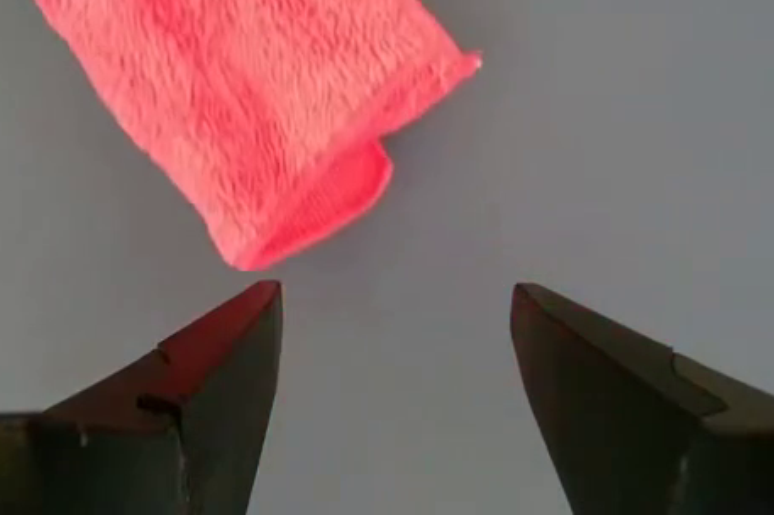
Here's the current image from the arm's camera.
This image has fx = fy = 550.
three-part fingertip move to the towel near column 263, row 49: 3.2 cm to the left; 4.5 cm up; 6.0 cm forward
